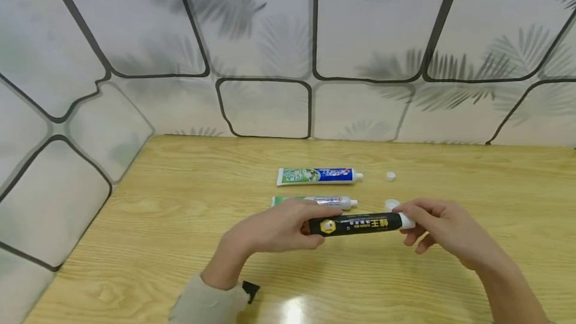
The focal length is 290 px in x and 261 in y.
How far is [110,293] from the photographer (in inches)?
18.13

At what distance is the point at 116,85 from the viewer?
1.872 ft

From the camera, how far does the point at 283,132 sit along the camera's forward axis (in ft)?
2.203

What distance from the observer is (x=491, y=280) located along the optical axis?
0.334 m

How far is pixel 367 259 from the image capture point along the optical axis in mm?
486

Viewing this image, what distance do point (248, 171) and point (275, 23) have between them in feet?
1.064

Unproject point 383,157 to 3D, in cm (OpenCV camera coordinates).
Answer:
(21.0, -1.2, 63.7)

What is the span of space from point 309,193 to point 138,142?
41.5 centimetres

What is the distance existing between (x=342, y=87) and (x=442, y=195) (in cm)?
30.2

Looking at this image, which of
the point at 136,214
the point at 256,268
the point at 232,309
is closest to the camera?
the point at 232,309

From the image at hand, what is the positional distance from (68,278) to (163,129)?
1.250ft

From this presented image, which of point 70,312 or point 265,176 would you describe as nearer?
point 70,312

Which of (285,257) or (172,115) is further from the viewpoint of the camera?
(172,115)

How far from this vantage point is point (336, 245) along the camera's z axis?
51.1cm

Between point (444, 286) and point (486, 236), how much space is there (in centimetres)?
15.3

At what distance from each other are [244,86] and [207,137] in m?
0.205

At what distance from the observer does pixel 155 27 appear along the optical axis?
1.586 ft

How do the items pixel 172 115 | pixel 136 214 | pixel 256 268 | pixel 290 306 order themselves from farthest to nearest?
pixel 172 115
pixel 136 214
pixel 256 268
pixel 290 306

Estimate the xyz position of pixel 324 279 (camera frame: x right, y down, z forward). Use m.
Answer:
(0.059, 0.209, 0.468)

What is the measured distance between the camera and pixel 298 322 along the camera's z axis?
421 mm

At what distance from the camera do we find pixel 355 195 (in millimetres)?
570

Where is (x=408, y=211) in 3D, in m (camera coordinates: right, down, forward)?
(0.167, 0.076, 0.401)

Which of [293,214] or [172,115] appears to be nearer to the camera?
[293,214]
